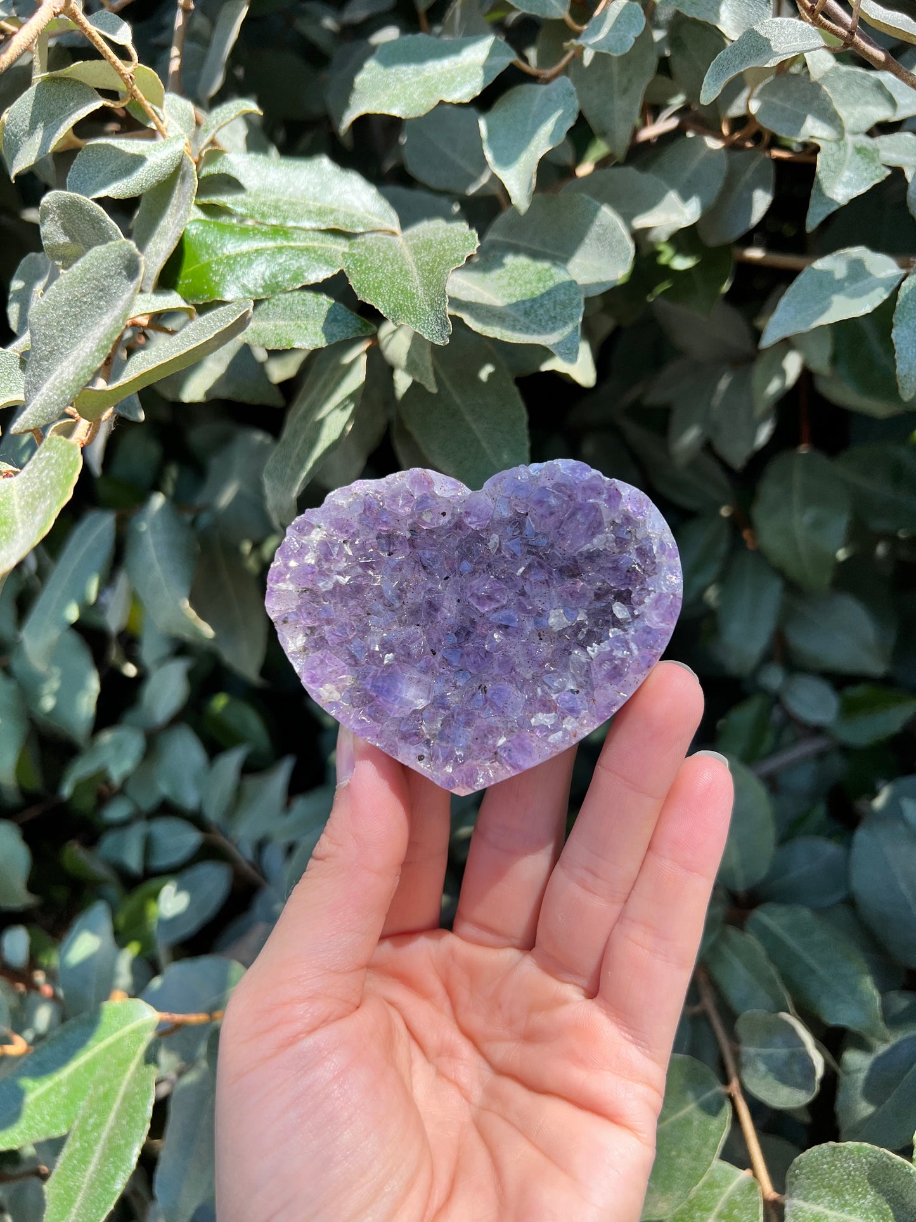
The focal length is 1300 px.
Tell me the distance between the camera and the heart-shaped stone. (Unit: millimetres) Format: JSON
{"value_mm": 263}
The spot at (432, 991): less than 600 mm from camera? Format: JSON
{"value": true}
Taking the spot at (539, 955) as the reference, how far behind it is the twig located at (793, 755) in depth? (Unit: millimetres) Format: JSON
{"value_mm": 57}
